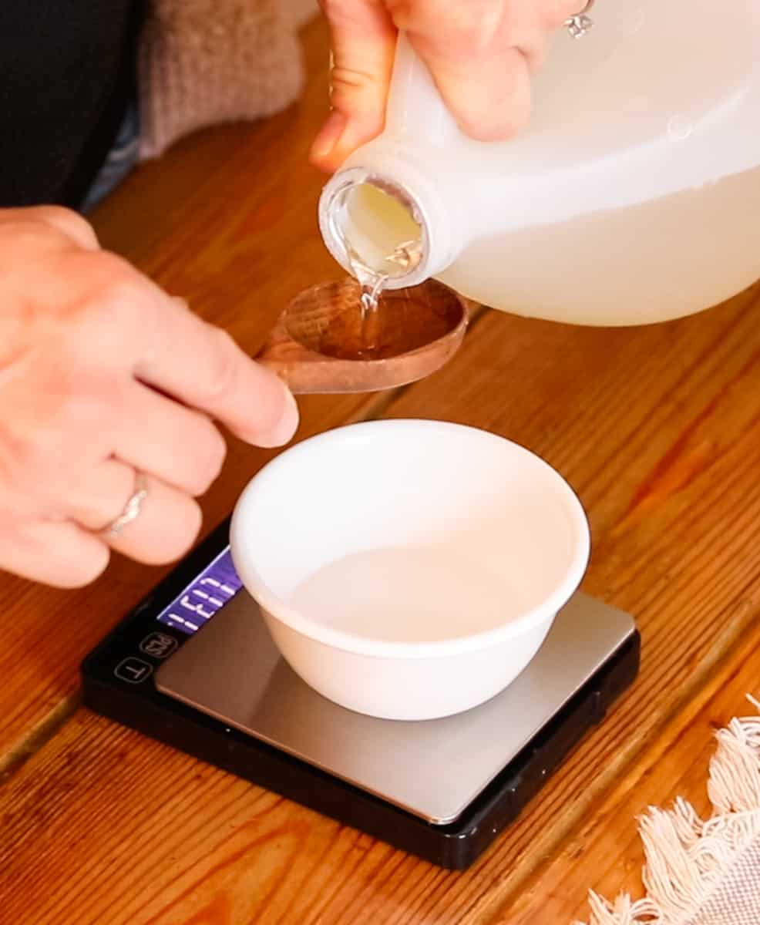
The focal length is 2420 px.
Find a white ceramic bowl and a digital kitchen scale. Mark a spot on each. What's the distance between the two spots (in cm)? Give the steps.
White ceramic bowl: at (431, 526), depth ~ 66.3 cm
Digital kitchen scale: at (345, 752), depth ~ 61.0 cm
Gap across the image ~ 6.0 cm
Depth gap = 66.3 - 61.0 = 5.3 cm
Distance = sqrt(gap across the image**2 + depth gap**2) = sqrt(6.0**2 + 5.3**2) = 8.0 cm
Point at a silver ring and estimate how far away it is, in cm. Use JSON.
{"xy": [129, 508], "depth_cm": 56.1}
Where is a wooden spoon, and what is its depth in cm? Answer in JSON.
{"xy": [365, 341], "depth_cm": 64.2}
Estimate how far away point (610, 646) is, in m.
0.632
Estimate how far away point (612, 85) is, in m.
0.635
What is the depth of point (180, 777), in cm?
62.4
